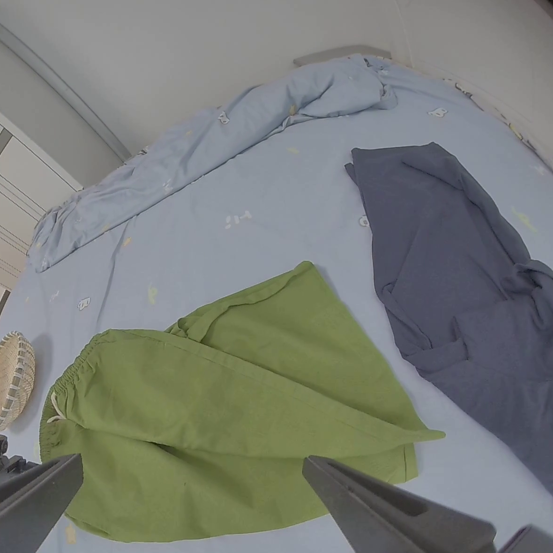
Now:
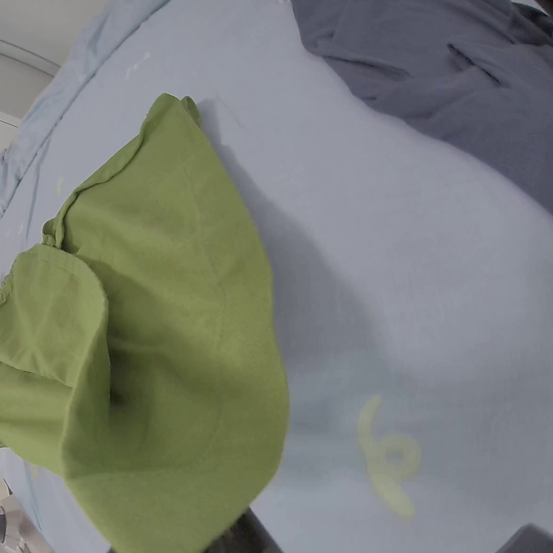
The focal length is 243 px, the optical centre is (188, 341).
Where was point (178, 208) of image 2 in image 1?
[300, 390]
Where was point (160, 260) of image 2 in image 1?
[288, 418]
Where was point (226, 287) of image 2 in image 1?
[326, 442]
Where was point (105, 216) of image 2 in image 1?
[240, 371]
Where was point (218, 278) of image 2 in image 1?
[323, 437]
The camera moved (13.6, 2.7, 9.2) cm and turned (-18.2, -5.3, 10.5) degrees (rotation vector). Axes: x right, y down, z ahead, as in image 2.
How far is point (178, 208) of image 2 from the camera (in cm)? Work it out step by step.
In image 1: (300, 390)
Lens distortion: too large to triangulate
Depth by eye: about 12.2 cm
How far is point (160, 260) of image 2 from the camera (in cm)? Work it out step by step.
In image 1: (288, 418)
Lens distortion: too large to triangulate
Depth by eye: about 12.4 cm
